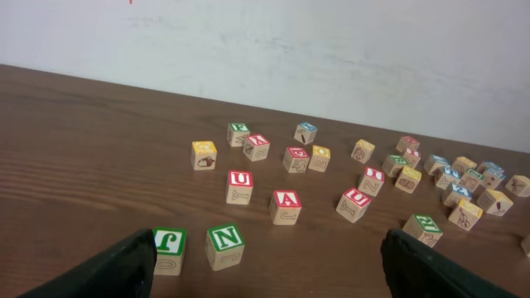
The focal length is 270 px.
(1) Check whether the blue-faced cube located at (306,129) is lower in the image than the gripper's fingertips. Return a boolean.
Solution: False.
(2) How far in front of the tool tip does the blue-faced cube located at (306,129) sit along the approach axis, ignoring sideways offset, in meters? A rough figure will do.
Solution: Around 0.40 meters forward.
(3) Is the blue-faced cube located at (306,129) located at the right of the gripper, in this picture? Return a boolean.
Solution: True
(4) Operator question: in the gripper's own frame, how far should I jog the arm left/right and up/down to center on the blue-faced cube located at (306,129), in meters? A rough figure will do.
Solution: You'd move 0.07 meters right and 0.12 meters down.
